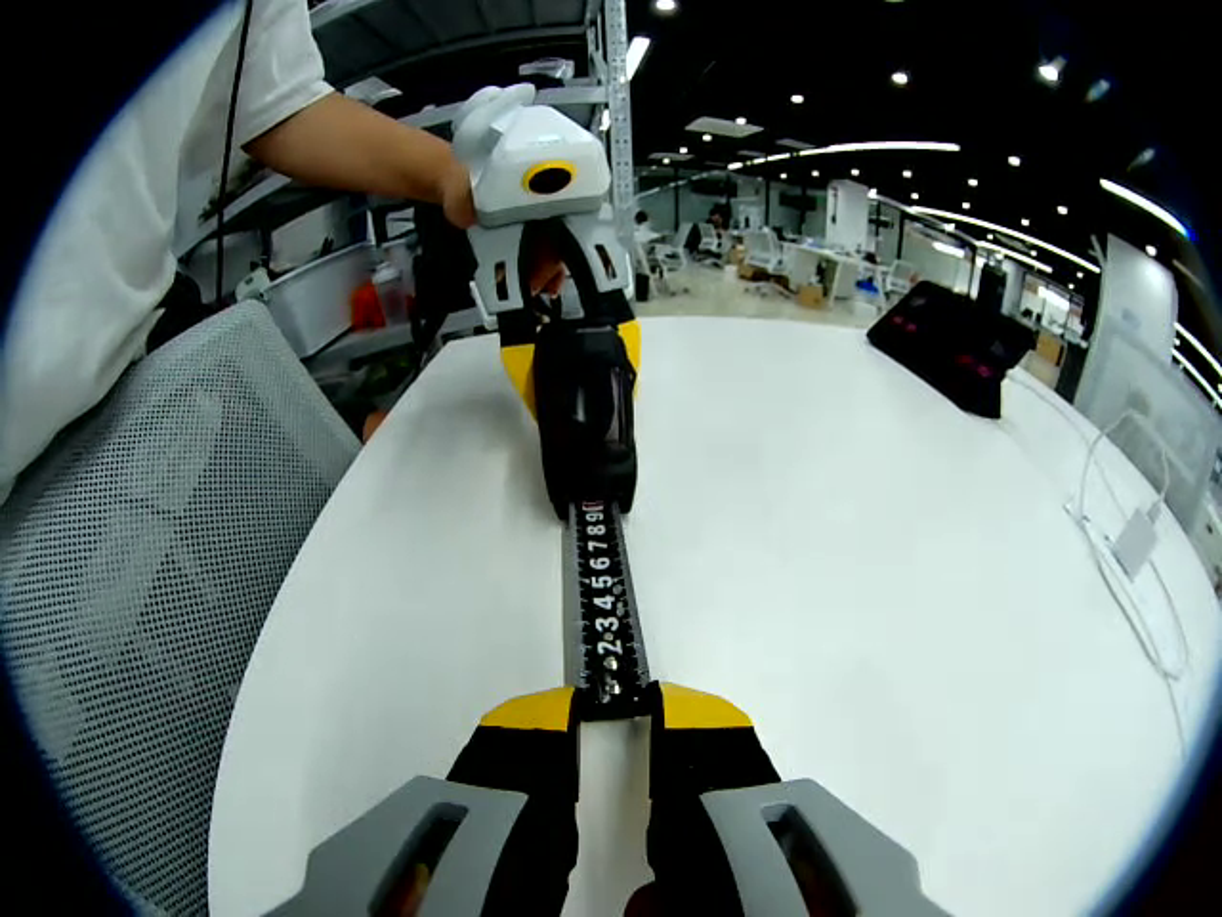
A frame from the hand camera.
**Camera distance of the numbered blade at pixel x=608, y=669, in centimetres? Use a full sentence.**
From where the picture was taken, the numbered blade at pixel x=608, y=669 is about 11.7 cm away.

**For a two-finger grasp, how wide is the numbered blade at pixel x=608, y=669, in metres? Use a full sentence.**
The width of the numbered blade at pixel x=608, y=669 is 0.025 m.

